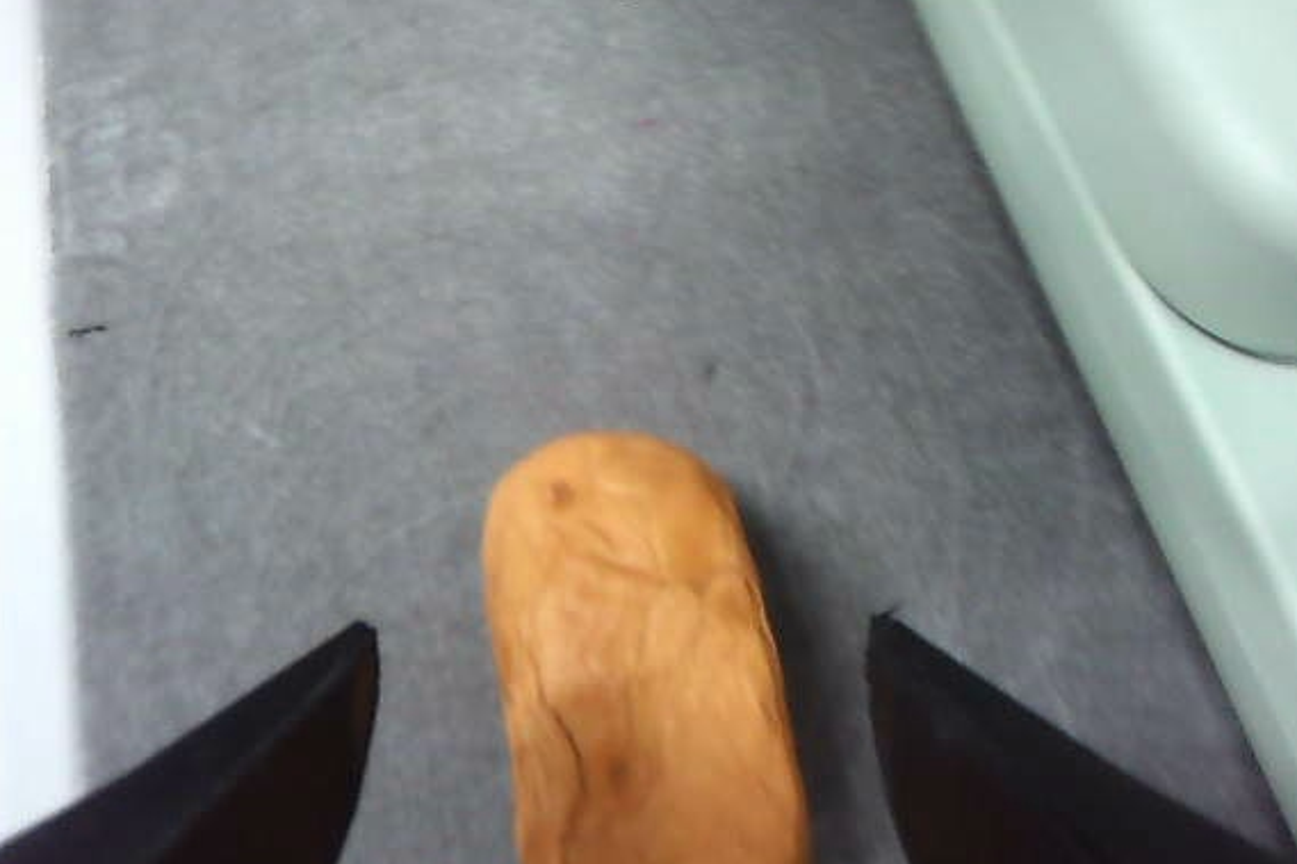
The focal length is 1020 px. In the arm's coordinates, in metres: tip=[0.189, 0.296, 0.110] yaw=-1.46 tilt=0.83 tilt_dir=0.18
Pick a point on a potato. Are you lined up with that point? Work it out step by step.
Potato: pixel (655, 773)
Spot straight below the gripper: (640, 711)
Offset right in the image: about 0.002 m
Offset up in the image: about -0.009 m
Image right, in the arm's axes = (cos(yaw), sin(yaw)) = (cos(-1.46), sin(-1.46)) = (0.111, -0.994)
Image up, in the arm's axes = (-sin(yaw), cos(yaw)) = (0.994, 0.111)
Move = offset right * image right + offset up * image up = 0.002 * (0.111, -0.994) + (-0.009) * (0.994, 0.111) = (-0.009, -0.003) m
New position = tip + move = (0.189, 0.296) + (-0.009, -0.003) = (0.180, 0.293) m
Distance to move = sqrt((-0.009)^2 + (-0.003)^2) = 0.009 m
Lined up (within 0.02 m)? 0.009 < 0.02, so yes
